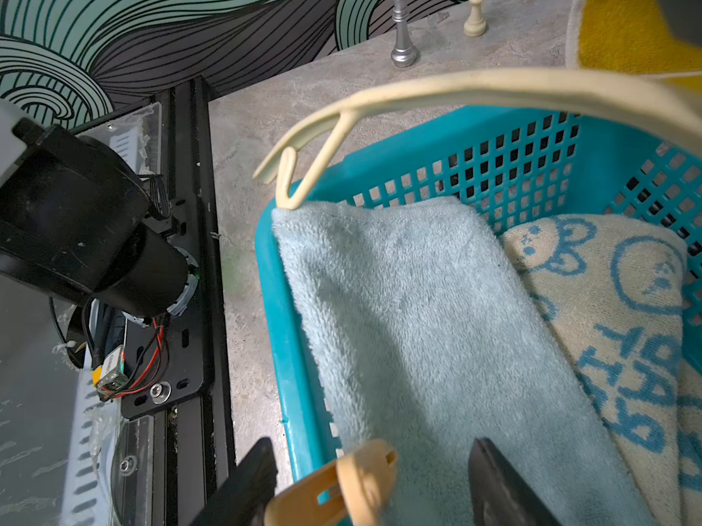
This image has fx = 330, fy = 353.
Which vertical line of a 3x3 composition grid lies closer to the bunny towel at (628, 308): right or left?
right

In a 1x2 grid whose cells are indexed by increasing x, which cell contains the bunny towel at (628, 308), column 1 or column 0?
column 1

